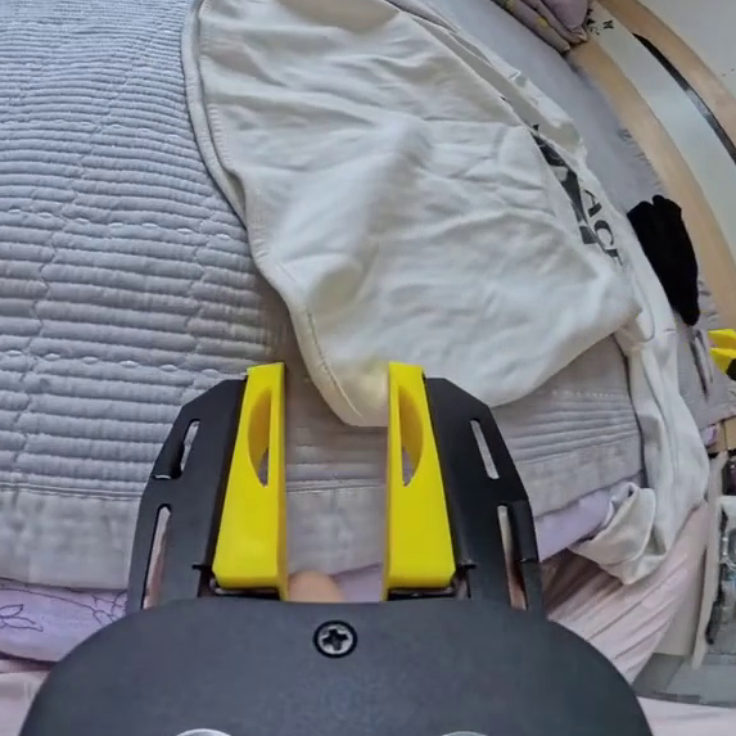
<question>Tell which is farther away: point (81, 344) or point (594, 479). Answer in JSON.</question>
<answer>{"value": "point (594, 479)"}</answer>
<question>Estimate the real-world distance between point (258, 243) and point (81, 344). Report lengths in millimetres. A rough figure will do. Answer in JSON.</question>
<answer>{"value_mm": 92}</answer>
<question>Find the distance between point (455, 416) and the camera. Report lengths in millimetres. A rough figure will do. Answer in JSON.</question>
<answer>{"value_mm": 99}</answer>
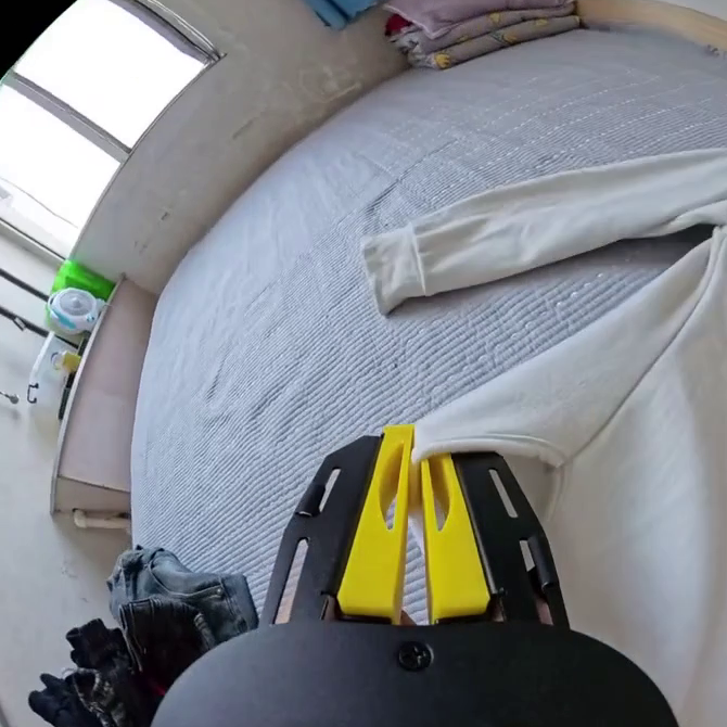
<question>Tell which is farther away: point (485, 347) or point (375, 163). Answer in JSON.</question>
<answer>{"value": "point (375, 163)"}</answer>
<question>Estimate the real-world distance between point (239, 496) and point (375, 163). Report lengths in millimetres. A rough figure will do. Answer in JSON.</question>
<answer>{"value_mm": 650}</answer>
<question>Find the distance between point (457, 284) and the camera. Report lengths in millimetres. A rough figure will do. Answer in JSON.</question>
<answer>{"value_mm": 294}</answer>
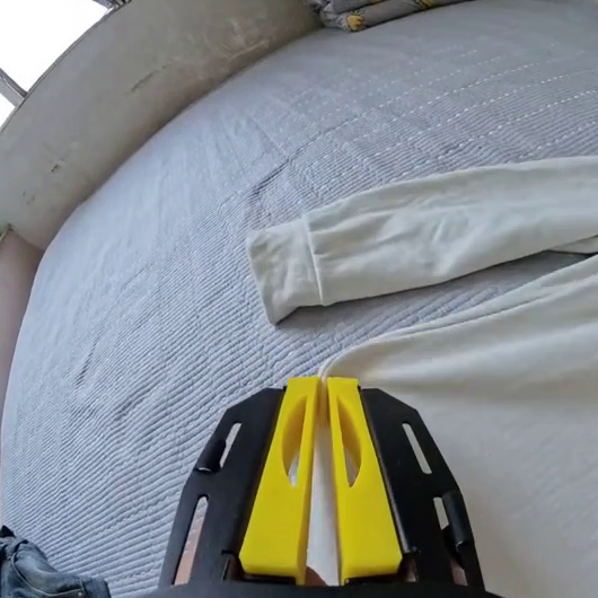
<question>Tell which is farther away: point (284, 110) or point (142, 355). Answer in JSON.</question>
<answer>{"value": "point (284, 110)"}</answer>
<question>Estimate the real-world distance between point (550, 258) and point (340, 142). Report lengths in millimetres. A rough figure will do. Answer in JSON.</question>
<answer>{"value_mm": 338}</answer>
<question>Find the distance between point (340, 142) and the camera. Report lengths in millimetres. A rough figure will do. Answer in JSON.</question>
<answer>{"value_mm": 451}</answer>
